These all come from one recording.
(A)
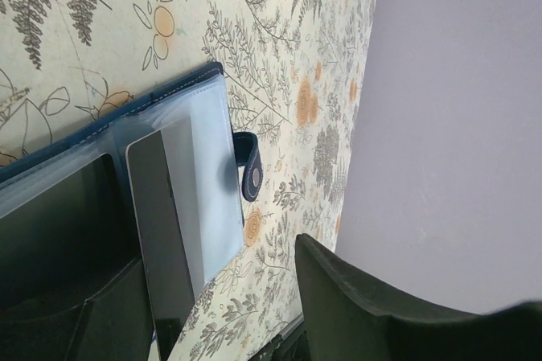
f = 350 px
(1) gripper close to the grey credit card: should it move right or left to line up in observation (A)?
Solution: left
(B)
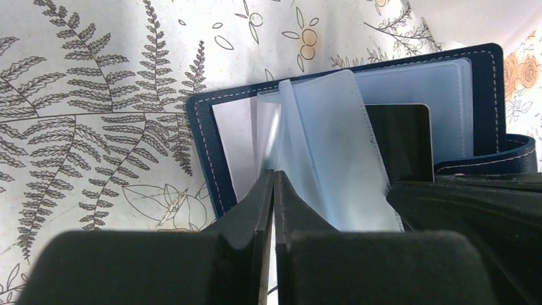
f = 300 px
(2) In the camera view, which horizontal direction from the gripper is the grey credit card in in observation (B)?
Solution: right
